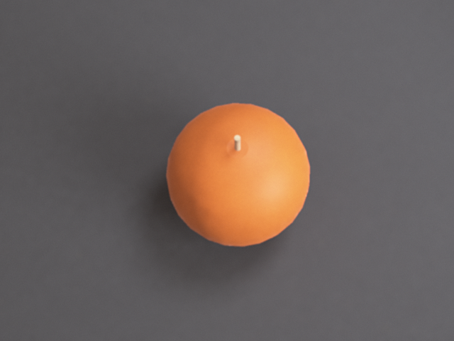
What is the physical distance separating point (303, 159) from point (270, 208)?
28 millimetres

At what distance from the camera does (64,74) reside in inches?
17.54

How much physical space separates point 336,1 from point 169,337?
0.192 meters

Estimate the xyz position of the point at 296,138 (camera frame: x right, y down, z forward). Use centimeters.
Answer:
(3.0, -1.4, 38.2)

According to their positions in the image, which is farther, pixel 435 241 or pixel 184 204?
pixel 435 241

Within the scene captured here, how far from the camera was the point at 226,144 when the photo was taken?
0.366m

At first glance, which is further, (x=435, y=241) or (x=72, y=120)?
(x=72, y=120)

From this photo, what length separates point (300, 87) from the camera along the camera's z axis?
44.0 centimetres

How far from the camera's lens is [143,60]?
0.448 meters

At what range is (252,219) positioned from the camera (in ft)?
1.204

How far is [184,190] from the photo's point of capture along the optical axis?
1.217 feet

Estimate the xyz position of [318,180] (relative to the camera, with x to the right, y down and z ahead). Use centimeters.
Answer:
(4.3, 0.5, 42.1)

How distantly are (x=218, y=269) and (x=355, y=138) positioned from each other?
93 mm

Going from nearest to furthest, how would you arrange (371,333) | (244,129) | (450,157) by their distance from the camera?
1. (244,129)
2. (371,333)
3. (450,157)

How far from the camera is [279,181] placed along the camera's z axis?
36.6 centimetres

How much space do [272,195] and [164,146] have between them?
83 millimetres

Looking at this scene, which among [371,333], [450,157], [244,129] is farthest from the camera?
[450,157]

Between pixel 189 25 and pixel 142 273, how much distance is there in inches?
5.21

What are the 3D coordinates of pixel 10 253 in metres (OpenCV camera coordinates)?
(-0.100, 0.038, 0.410)

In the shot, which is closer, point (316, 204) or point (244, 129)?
point (244, 129)

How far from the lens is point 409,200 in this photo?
0.416 meters

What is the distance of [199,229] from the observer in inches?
14.89
